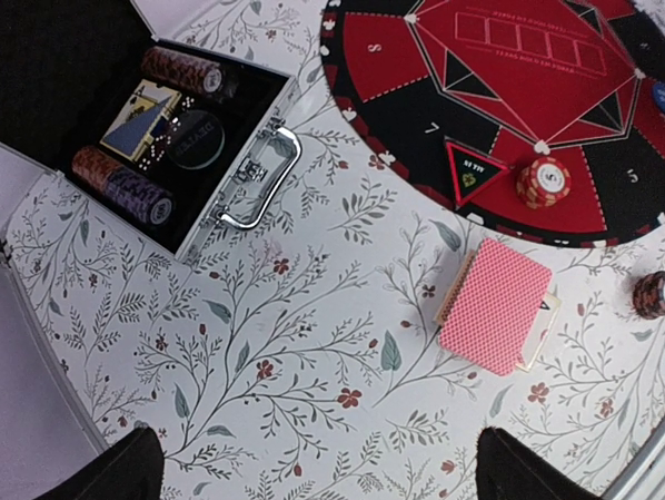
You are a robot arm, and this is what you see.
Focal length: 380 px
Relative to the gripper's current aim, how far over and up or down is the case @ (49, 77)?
Left by 26.7 centimetres; up by 13.2 centimetres
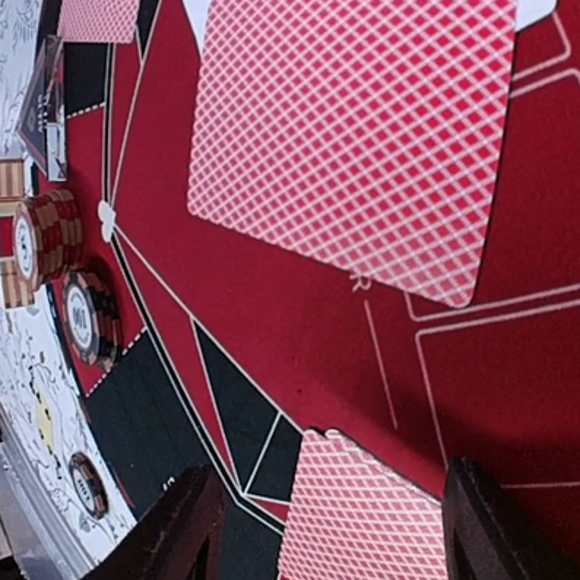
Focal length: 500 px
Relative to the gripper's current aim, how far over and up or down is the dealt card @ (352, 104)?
Right by 0.5 centimetres; up by 6.8 centimetres
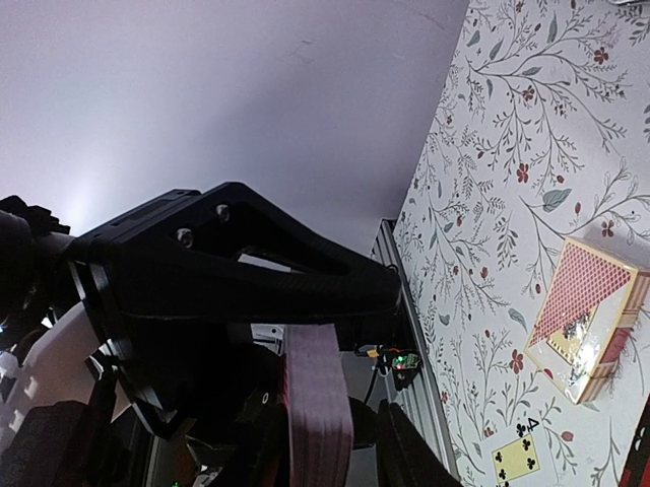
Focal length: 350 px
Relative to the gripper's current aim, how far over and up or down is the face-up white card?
Right by 15.3 centimetres; down by 16.1 centimetres
